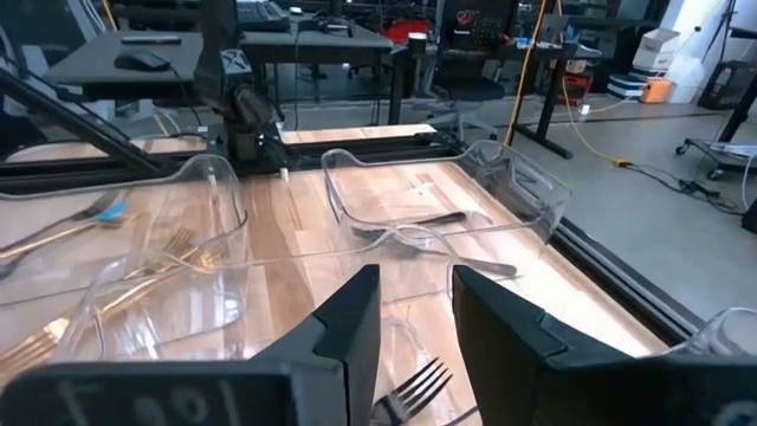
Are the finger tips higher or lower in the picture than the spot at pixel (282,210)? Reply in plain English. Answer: In the picture, the finger tips appear lower than the spot at pixel (282,210).
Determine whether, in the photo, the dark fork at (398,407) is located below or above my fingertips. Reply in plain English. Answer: The dark fork at (398,407) appears below the fingertips in the photo.
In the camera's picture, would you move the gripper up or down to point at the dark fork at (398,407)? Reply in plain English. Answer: The answer is down.
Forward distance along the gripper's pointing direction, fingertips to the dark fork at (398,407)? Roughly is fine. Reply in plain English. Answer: 0.13 m along the approach axis.
